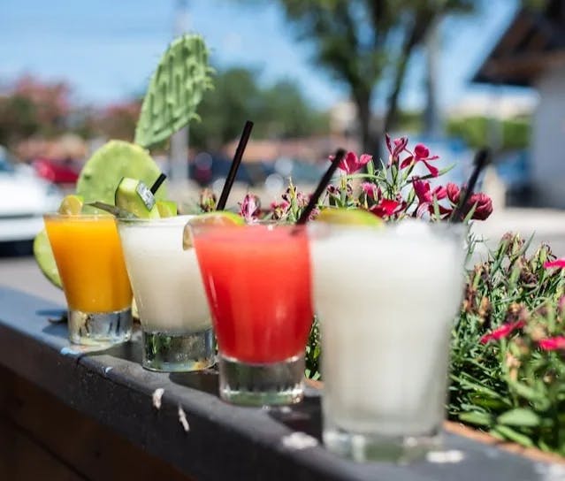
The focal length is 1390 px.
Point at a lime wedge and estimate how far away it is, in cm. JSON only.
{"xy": [349, 217], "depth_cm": 75.3}
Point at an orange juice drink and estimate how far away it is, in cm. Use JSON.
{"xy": [92, 277], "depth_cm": 97.3}
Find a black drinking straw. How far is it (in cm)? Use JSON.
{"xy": [234, 165], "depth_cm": 90.5}
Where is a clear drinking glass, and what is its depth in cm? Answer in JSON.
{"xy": [385, 334], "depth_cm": 72.3}
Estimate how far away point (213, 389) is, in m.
0.850
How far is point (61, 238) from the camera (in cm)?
97.7
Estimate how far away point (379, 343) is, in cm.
72.4
